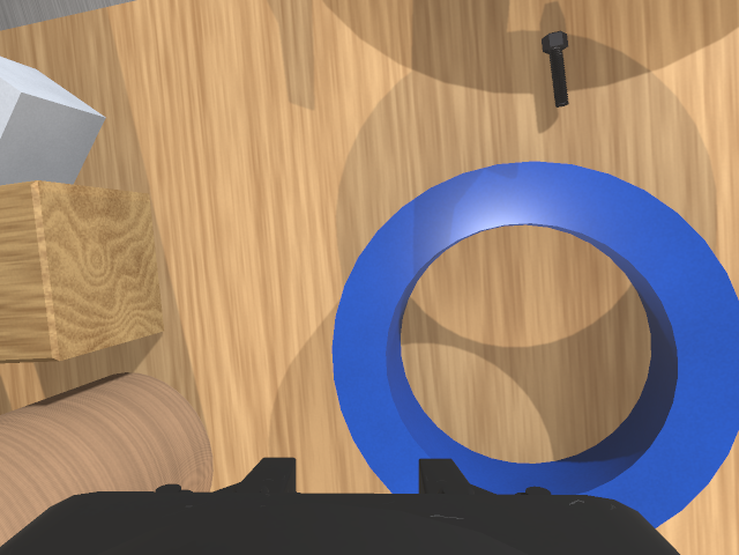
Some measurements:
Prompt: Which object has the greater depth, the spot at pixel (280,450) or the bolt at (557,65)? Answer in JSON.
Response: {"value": "spot at pixel (280,450)"}

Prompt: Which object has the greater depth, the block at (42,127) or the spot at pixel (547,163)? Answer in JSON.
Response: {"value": "block at (42,127)"}

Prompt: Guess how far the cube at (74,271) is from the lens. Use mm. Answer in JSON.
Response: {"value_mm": 155}

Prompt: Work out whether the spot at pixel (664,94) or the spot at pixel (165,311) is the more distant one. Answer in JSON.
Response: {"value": "spot at pixel (165,311)"}

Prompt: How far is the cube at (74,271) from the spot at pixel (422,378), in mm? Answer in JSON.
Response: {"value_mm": 112}

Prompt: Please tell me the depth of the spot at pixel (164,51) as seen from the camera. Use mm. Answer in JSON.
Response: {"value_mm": 187}

